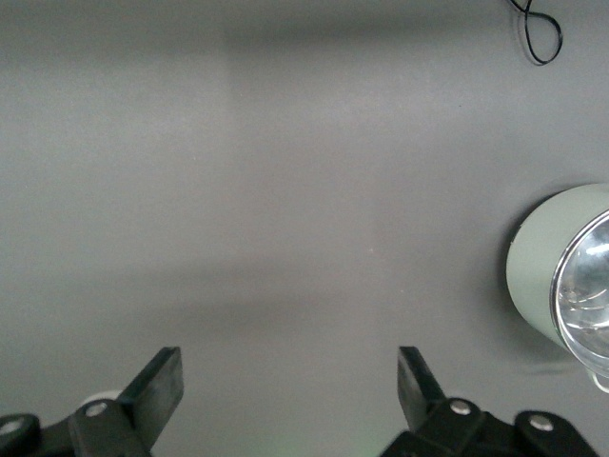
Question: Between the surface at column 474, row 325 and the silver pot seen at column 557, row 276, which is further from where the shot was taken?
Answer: The surface at column 474, row 325 is further away.

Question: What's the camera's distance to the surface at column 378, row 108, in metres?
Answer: 0.539 metres from the camera.

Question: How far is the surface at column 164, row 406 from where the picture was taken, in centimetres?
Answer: The depth is 13.3 centimetres.

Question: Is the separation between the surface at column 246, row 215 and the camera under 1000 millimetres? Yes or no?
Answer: Yes

